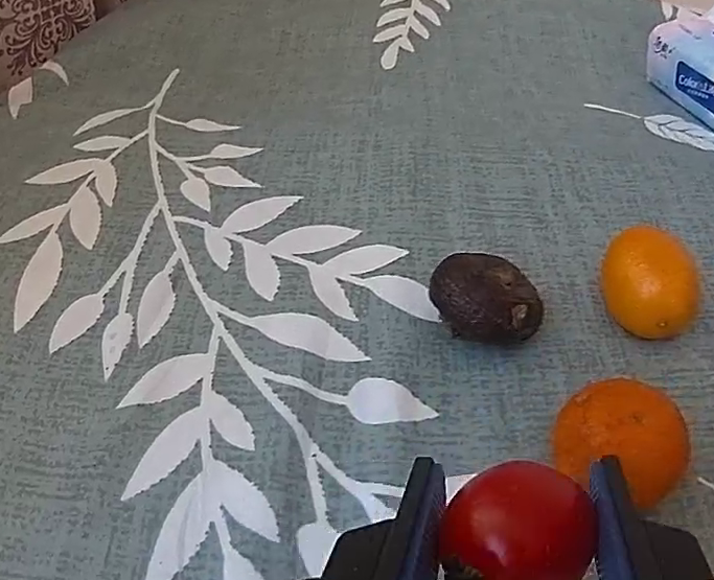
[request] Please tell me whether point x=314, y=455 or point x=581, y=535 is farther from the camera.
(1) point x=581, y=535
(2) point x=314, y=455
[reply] 2
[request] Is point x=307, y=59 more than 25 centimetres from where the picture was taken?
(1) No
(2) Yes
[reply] 2
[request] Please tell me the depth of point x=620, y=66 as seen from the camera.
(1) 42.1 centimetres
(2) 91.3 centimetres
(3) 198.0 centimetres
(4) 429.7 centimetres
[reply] 1
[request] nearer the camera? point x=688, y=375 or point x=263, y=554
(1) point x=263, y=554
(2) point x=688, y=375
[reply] 1
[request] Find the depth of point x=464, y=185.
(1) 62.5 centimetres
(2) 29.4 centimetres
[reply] 2
